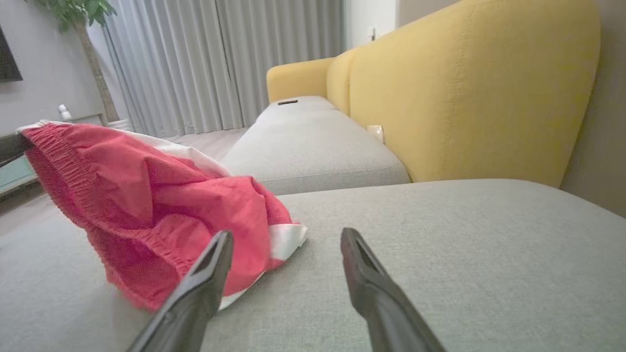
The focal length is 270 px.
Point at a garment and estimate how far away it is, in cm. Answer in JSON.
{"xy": [152, 206], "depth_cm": 24.0}
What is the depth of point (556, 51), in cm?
46.2
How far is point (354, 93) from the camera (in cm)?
142.3
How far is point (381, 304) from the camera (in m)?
0.071
